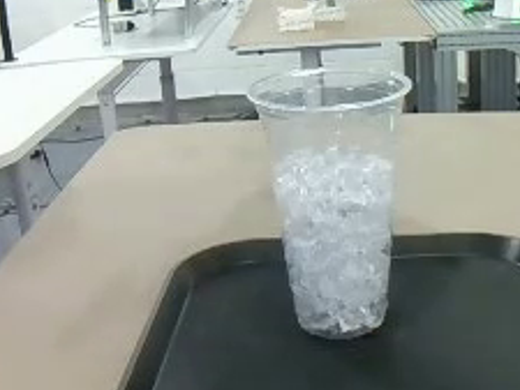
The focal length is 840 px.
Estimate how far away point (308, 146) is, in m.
0.43
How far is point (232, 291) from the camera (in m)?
0.56
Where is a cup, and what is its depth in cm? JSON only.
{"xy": [331, 218], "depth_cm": 45.3}
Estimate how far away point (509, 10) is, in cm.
236.5
